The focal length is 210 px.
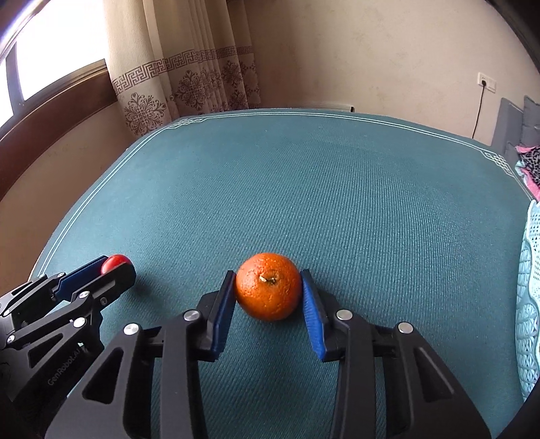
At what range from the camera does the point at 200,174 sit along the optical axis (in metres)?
0.226

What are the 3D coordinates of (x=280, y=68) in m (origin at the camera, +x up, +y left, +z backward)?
(0.943, -0.076, -1.010)

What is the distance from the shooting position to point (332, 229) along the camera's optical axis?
155 millimetres

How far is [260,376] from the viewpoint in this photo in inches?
3.72

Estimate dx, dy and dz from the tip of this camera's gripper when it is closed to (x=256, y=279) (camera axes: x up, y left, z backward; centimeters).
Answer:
(0.8, 0.7, 2.6)

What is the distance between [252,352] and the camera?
10.5 cm

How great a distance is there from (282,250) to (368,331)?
0.090m

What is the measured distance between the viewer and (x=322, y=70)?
37.49 inches

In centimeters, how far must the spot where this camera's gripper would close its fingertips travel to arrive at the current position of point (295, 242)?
3.7

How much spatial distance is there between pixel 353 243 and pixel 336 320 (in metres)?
0.081

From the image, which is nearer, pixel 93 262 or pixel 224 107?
pixel 93 262

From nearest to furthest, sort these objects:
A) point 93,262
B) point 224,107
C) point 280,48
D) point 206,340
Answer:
point 206,340 < point 93,262 < point 224,107 < point 280,48

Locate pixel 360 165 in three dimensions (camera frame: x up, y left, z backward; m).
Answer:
(0.063, -0.101, -0.204)

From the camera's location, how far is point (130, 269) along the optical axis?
0.122 metres

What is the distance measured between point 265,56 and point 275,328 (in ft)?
4.510

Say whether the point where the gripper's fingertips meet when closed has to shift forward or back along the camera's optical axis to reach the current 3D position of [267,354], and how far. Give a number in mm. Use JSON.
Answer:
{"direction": "back", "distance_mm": 26}

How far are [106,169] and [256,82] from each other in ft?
3.348

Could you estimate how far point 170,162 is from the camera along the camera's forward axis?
0.854ft

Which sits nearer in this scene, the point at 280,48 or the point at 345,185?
the point at 345,185

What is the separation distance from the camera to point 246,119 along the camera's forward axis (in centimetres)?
33.5

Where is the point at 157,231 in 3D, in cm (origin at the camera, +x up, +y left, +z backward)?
(-0.8, 10.3, -17.6)

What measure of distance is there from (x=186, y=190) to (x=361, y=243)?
17.7 centimetres

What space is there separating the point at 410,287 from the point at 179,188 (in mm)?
235

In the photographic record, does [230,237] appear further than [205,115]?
No

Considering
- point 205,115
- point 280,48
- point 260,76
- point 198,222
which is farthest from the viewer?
point 260,76

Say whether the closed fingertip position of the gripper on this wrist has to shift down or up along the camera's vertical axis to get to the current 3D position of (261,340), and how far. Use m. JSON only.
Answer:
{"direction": "down", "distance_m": 0.033}

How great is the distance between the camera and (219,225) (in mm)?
172
